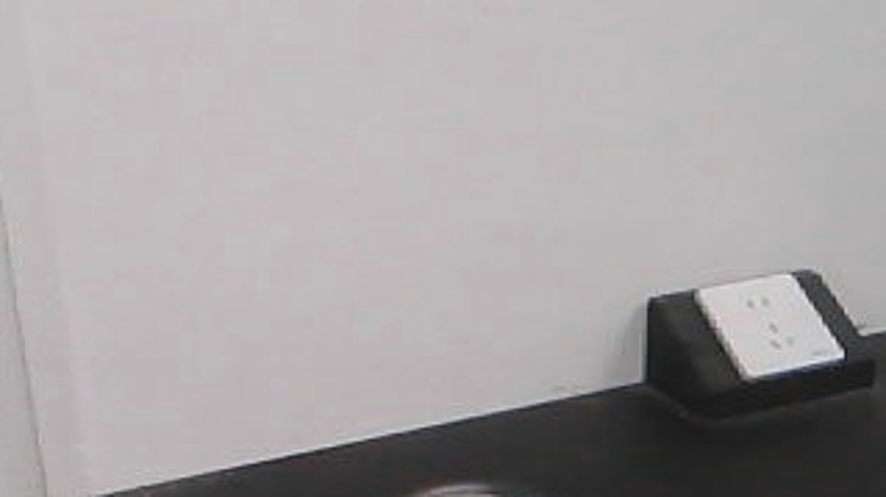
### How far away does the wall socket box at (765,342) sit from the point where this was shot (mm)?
1013

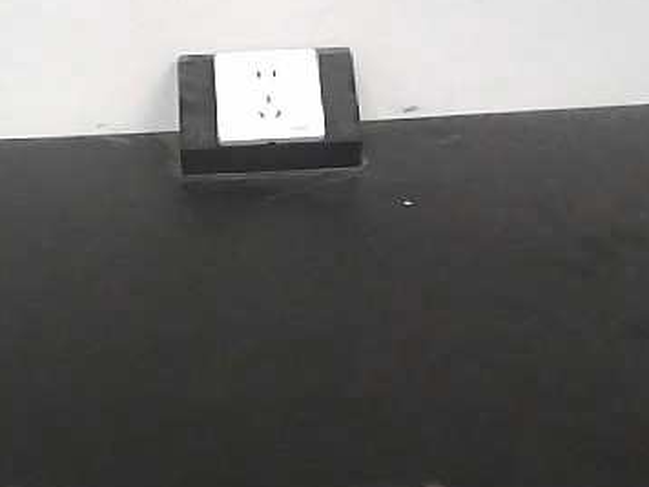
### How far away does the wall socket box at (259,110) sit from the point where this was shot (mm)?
736

